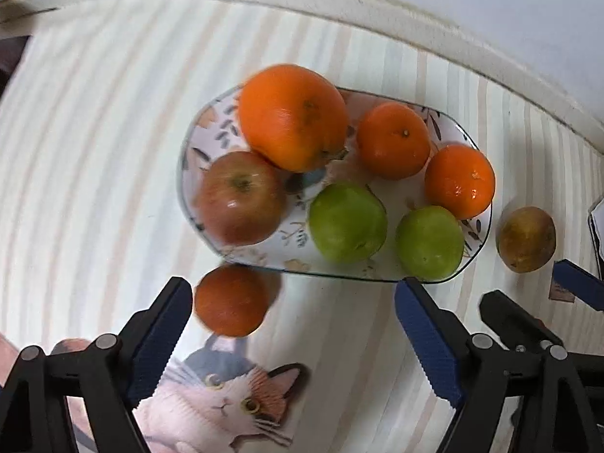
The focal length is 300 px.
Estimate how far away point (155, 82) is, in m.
0.265
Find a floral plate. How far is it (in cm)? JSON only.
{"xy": [215, 134], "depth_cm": 24.0}
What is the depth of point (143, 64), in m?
0.269
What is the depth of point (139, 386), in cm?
6.3
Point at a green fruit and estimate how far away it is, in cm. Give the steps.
Location: (347, 217)
Edges: (347, 182), (347, 262)
Size in the image = 262 − 182 = 80 px
Actual size ≈ 5.6 cm
Depth = focal length × actual size ÷ size in the image = 300 × 5.6 ÷ 80 = 21.0 cm
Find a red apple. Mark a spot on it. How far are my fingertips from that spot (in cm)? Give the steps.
Where the fingertips would meet: at (291, 275), depth ≈ 13.1 cm
Red apple: at (242, 198), depth ≈ 17.9 cm
Ahead = object depth − fingertip depth = 17.9 − 13.1 = 4.8 cm
Right of the fingertips ≈ -3.0 cm
Down from the fingertips ≈ -3.4 cm
Total distance = √(ahead² + right² + down²) = √(4.8² + (-3.0)² + (-3.4)²) = 6.6 cm
